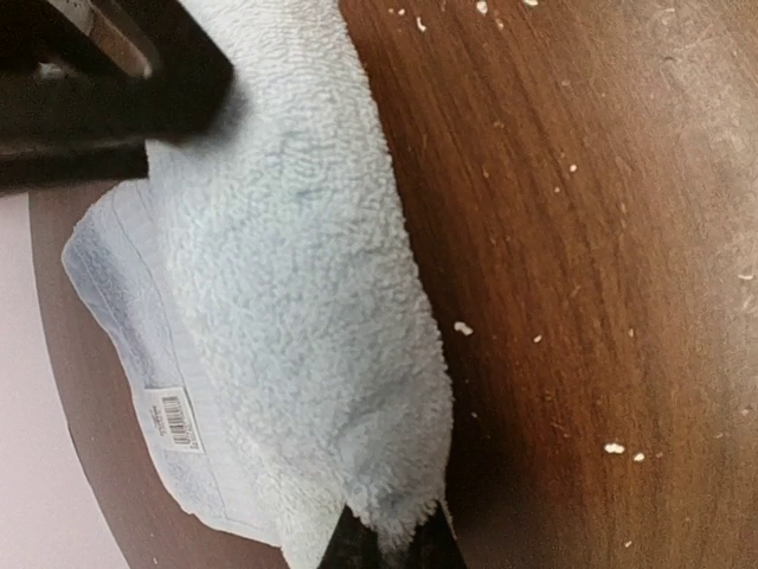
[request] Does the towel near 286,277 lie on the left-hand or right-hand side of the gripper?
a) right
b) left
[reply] b) left
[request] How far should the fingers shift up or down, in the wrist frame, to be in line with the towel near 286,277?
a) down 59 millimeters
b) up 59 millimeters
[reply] b) up 59 millimeters
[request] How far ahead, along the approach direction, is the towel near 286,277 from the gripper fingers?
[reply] 6 millimeters
